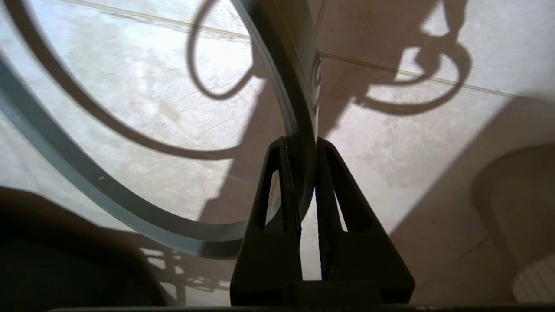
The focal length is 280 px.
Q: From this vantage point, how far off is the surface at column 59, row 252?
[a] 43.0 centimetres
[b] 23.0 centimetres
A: [a] 43.0 centimetres
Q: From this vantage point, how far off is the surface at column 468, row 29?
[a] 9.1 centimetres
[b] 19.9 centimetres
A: [b] 19.9 centimetres
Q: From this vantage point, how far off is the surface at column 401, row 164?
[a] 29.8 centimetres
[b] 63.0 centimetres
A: [a] 29.8 centimetres
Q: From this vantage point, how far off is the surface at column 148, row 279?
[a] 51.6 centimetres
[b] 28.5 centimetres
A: [a] 51.6 centimetres
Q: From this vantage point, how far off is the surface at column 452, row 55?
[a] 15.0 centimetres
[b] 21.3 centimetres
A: [b] 21.3 centimetres
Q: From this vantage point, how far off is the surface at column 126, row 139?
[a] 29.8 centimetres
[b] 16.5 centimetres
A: [a] 29.8 centimetres
